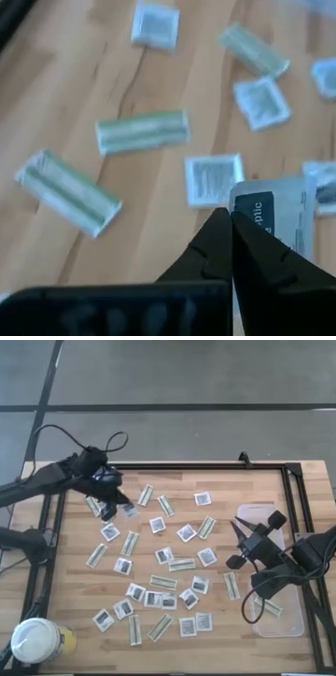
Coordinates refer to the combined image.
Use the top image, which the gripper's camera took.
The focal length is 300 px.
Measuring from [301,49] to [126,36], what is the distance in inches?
8.54

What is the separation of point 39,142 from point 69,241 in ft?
0.31

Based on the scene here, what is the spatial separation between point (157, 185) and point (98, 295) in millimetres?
244

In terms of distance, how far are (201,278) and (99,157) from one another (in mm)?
239

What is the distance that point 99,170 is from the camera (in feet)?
0.92

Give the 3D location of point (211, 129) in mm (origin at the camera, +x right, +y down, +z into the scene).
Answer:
(45, -40, 309)

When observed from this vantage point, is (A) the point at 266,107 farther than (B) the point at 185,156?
Yes

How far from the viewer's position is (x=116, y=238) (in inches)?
10.18

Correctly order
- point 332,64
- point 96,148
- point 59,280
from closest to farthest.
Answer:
point 59,280, point 96,148, point 332,64

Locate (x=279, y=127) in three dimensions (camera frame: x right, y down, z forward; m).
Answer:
(0.121, -0.044, 0.317)

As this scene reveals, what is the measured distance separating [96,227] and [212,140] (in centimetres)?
13.6

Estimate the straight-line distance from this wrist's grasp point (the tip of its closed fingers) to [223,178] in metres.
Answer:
0.18

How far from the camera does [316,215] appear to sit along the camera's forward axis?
0.28 metres

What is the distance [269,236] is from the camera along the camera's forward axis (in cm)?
8.1

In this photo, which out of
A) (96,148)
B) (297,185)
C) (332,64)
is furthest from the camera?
(332,64)

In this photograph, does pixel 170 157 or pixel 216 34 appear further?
pixel 216 34

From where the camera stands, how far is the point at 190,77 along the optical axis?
33.3 cm

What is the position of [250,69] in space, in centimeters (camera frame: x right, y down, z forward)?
(9.7, -11.6, 34.6)

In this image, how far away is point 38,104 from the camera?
0.995 ft

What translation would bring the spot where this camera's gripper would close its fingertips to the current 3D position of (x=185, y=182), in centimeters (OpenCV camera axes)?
(-0.7, -0.6, 17.6)

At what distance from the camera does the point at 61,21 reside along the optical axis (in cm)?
34.8

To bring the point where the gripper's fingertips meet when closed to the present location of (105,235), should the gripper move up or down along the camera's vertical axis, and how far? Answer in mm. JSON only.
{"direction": "down", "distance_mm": 36}

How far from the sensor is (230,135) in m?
0.31

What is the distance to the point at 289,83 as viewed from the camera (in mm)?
343

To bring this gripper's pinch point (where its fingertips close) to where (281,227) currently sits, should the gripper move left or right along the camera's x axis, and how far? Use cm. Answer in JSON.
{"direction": "right", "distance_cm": 2.2}

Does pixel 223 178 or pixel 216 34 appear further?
pixel 216 34

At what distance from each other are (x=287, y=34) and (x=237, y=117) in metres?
0.16
